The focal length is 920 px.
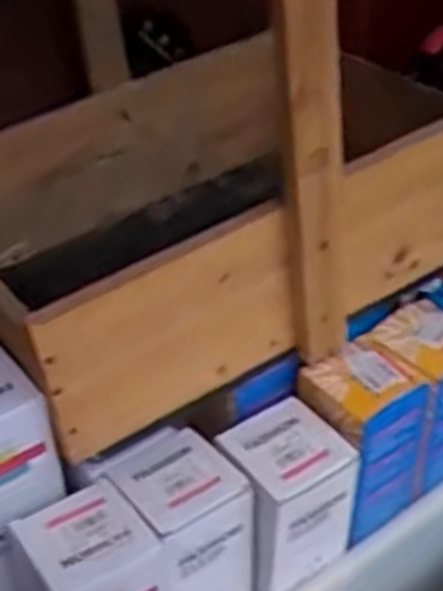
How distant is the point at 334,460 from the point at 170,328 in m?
0.155

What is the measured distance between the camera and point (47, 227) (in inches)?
35.05

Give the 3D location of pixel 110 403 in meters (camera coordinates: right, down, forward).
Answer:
(-0.078, 0.076, 0.648)

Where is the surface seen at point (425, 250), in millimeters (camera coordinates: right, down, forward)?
(166, -36, 751)

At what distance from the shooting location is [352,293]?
71.8cm

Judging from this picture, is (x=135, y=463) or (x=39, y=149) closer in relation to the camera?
(x=135, y=463)

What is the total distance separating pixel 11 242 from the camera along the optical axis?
0.881 m

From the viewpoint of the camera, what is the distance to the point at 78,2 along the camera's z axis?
0.848 m

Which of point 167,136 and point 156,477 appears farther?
point 167,136

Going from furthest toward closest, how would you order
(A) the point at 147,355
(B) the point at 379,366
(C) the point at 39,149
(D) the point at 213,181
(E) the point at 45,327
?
(D) the point at 213,181 → (C) the point at 39,149 → (B) the point at 379,366 → (A) the point at 147,355 → (E) the point at 45,327

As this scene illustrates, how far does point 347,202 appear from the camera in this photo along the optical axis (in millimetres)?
661

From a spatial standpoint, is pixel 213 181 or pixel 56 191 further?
pixel 213 181

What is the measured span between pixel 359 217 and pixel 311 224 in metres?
0.049

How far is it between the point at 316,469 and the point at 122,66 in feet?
1.554

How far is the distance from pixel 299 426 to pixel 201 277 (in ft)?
0.481

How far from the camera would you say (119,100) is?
87.5cm

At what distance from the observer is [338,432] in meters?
0.696

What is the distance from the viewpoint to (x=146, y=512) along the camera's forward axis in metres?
0.641

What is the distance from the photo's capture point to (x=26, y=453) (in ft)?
2.071

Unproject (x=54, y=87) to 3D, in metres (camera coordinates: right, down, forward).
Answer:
(-0.161, -0.200, 0.904)

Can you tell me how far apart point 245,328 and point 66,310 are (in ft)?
0.496

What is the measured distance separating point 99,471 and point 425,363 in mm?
263

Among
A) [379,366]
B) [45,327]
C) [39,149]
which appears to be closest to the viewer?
[45,327]
